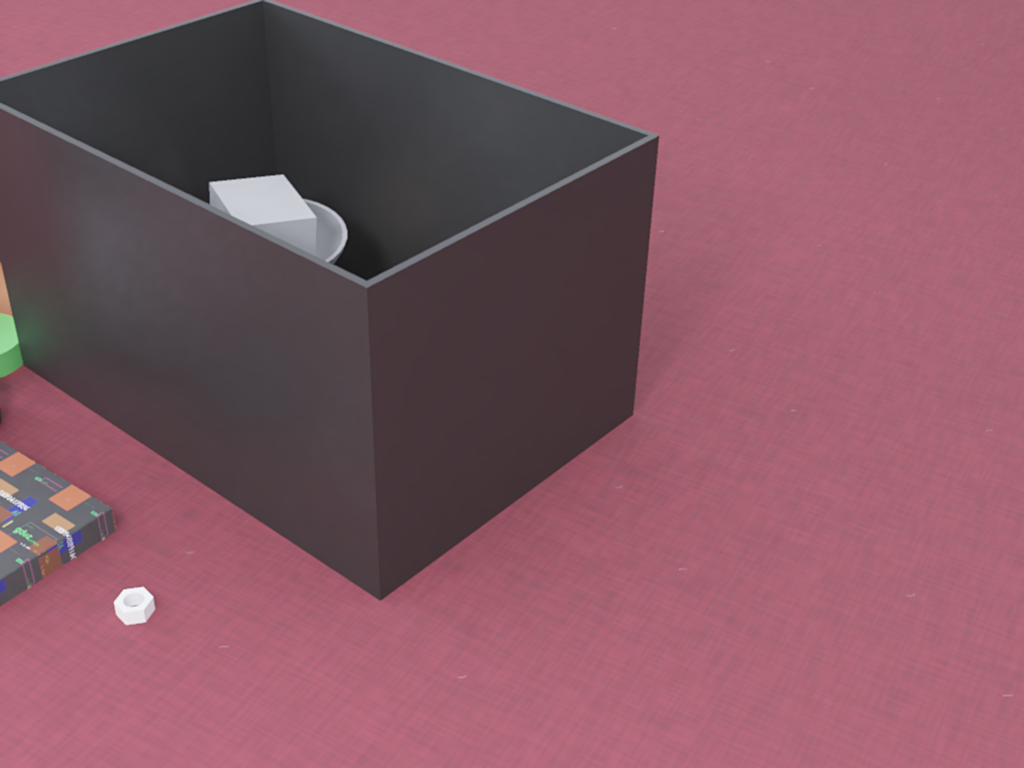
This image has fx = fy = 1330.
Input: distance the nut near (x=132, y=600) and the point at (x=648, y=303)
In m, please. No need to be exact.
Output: around 0.50 m
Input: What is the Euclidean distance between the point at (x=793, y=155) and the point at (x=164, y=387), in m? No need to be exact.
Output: around 0.74 m
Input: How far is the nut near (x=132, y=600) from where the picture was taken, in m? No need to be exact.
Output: around 0.80 m
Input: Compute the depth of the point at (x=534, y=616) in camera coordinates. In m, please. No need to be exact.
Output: around 0.80 m
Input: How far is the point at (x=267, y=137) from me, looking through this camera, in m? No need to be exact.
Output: around 1.10 m
